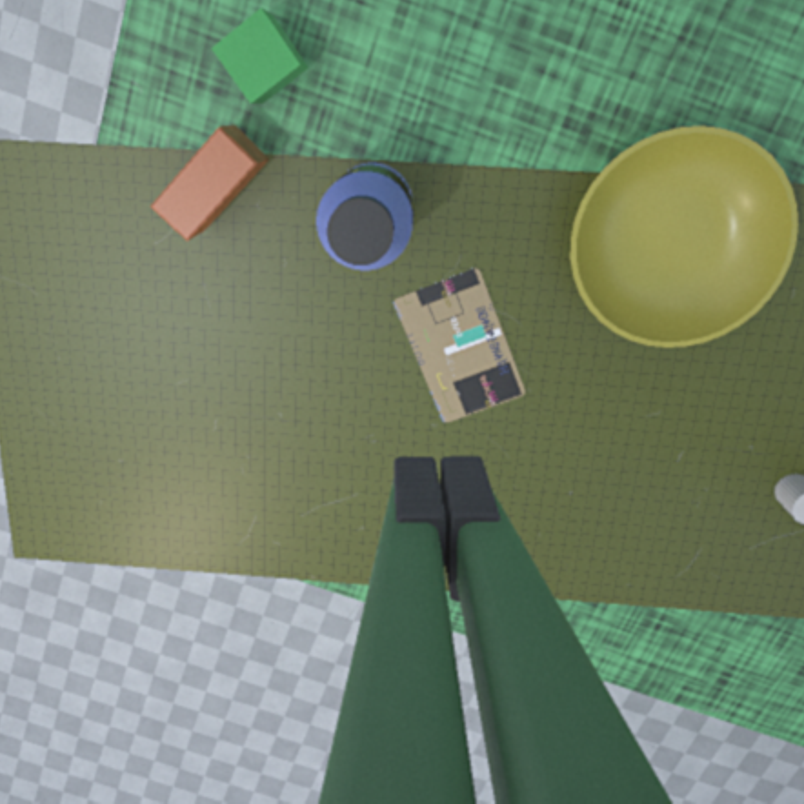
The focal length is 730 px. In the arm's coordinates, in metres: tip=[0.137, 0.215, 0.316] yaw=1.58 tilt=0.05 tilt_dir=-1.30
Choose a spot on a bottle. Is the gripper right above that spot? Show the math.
Bottle: pixel (366, 217)
Spot straight below the gripper: (422, 231)
Offset right in the picture ≈ -0.026 m
Offset up in the picture ≈ 0.023 m
Picture right, in the arm's axes = (cos(yaw), sin(yaw)) = (cos(1.58), sin(1.58)) = (-0.009, 1.000)
Picture up, in the arm's axes = (-sin(yaw), cos(yaw)) = (-1.000, -0.009)
Move = offset right · picture right + offset up · picture up = -0.026 · (-0.009, 1.000) + 0.023 · (-1.000, -0.009) = (-0.023, -0.026) m
Goal = tip + move = (0.137, 0.215) + (-0.023, -0.026) = (0.114, 0.189) m
Length of the move = √((-0.023)² + (-0.026)²) = 0.035 m
Lined up (within 0.02 m)? 0.035 ≥ 0.02, so no
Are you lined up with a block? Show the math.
Block: pixel (210, 180)
Spot straight below the gripper: (422, 231)
Offset right in the picture ≈ -0.112 m
Offset up in the picture ≈ 0.034 m
Picture right, in the arm's axes = (cos(yaw), sin(yaw)) = (cos(1.58), sin(1.58)) = (-0.009, 1.000)
Picture up, in the arm's axes = (-sin(yaw), cos(yaw)) = (-1.000, -0.009)
Move = offset right · picture right + offset up · picture up = -0.112 · (-0.009, 1.000) + 0.034 · (-1.000, -0.009) = (-0.033, -0.112) m
Goal = tip + move = (0.137, 0.215) + (-0.033, -0.112) = (0.104, 0.103) m
Length of the move = √((-0.033)² + (-0.112)²) = 0.117 m
Lined up (within 0.02 m)? 0.117 ≥ 0.02, so no
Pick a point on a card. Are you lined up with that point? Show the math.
Card: pixel (459, 344)
Spot straight below the gripper: (422, 231)
Offset right in the picture ≈ 0.022 m
Offset up in the picture ≈ -0.068 m
Picture right, in the arm's axes = (cos(yaw), sin(yaw)) = (cos(1.58), sin(1.58)) = (-0.009, 1.000)
Picture up, in the arm's axes = (-sin(yaw), cos(yaw)) = (-1.000, -0.009)
Move = offset right · picture right + offset up · picture up = 0.022 · (-0.009, 1.000) + (-0.068) · (-1.000, -0.009) = (0.068, 0.023) m
Goal = tip + move = (0.137, 0.215) + (0.068, 0.023) = (0.205, 0.238) m
Length of the move = √(0.068² + 0.023²) = 0.072 m
Lined up (within 0.02 m)? 0.072 ≥ 0.02, so no
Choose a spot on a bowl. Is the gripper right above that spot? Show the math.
Bowl: pixel (684, 237)
Spot straight below the gripper: (422, 231)
Offset right in the picture ≈ 0.147 m
Offset up in the picture ≈ -0.003 m
Picture right, in the arm's axes = (cos(yaw), sin(yaw)) = (cos(1.58), sin(1.58)) = (-0.009, 1.000)
Picture up, in the arm's axes = (-sin(yaw), cos(yaw)) = (-1.000, -0.009)
Move = offset right · picture right + offset up · picture up = 0.147 · (-0.009, 1.000) + (-0.003) · (-1.000, -0.009) = (0.002, 0.147) m
Goal = tip + move = (0.137, 0.215) + (0.002, 0.147) = (0.139, 0.362) m
Length of the move = √(0.002² + 0.147²) = 0.147 m
Lined up (within 0.02 m)? 0.147 ≥ 0.02, so no
